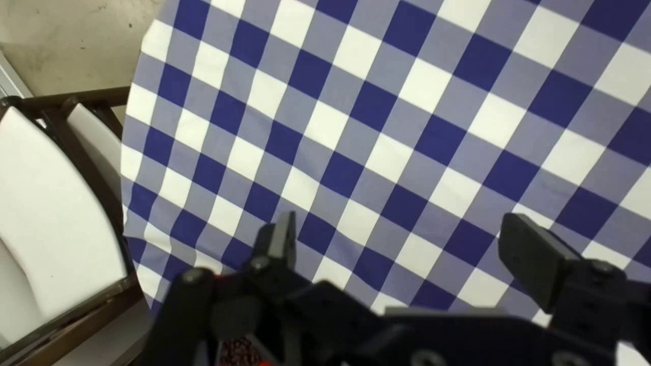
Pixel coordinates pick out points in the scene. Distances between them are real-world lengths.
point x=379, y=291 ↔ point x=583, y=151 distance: 26.7 centimetres
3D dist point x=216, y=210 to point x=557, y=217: 40.3 centimetres
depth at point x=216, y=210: 50.2 centimetres
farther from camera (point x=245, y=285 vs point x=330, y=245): point x=330, y=245
